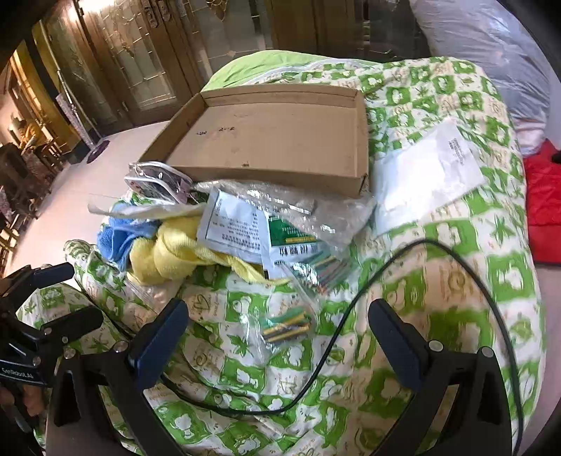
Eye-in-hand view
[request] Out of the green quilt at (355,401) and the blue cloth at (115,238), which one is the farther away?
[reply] The blue cloth
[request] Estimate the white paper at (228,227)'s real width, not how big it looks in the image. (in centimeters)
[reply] About 5.7 centimeters
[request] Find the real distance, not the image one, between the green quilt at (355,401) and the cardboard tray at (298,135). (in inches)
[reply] About 11.9 inches
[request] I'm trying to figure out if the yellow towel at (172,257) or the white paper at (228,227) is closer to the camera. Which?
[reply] The yellow towel
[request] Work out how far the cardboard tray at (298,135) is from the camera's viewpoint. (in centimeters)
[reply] About 27.2 centimeters
